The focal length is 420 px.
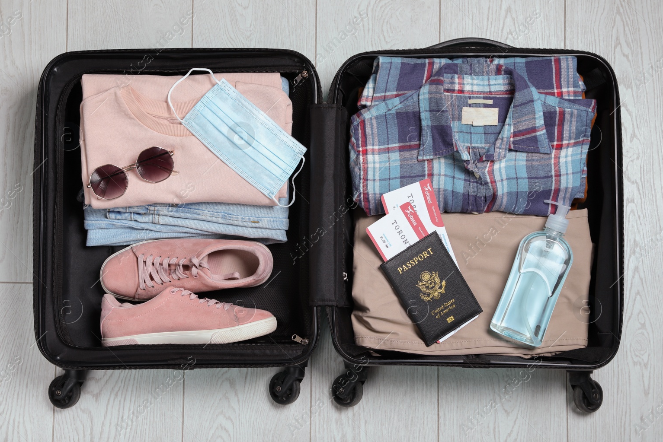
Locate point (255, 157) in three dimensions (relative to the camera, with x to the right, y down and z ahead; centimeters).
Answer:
(-15, -13, 83)

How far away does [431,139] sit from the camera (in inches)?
32.3

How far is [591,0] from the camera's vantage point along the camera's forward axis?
40.9 inches

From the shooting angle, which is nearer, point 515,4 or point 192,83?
point 192,83

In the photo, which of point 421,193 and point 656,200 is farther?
point 656,200

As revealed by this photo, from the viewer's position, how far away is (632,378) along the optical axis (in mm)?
989

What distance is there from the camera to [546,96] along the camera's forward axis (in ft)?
2.68

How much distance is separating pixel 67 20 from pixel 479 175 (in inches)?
41.7

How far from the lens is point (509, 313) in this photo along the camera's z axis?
83 cm

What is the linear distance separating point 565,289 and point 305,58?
2.30ft

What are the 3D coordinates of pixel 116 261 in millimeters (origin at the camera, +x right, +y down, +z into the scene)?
(-467, 88, 904)

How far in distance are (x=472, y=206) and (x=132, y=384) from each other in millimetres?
881

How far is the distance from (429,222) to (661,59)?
29.2 inches

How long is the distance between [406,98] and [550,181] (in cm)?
33

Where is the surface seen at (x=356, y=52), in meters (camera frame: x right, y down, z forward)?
(0.06, -0.42, 1.05)

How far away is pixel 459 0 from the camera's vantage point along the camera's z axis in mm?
1045

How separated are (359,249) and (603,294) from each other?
49 centimetres

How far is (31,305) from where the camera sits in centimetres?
100

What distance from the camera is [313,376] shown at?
0.99 metres

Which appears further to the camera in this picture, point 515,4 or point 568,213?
point 515,4

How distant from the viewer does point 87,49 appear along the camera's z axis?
1.04 metres
